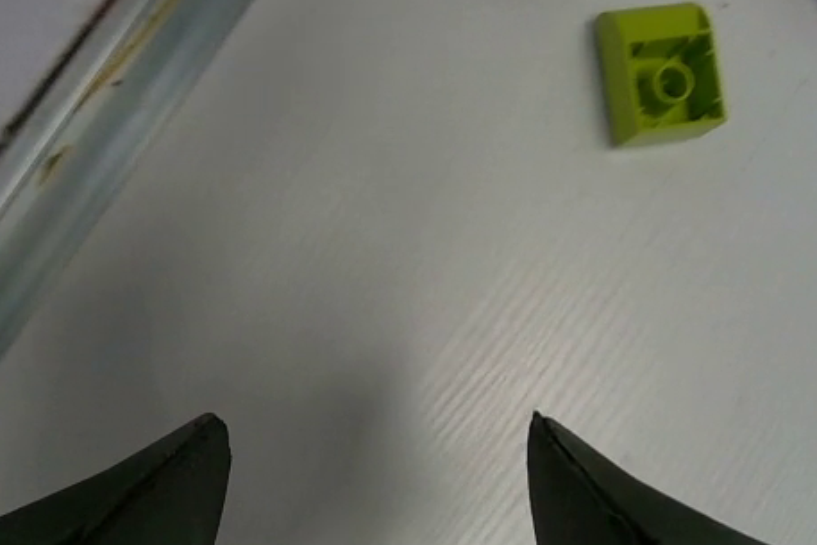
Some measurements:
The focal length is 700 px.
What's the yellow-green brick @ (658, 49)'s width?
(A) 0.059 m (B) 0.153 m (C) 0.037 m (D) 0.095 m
(C) 0.037 m

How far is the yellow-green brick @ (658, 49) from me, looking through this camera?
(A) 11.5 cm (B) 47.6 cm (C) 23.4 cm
(C) 23.4 cm

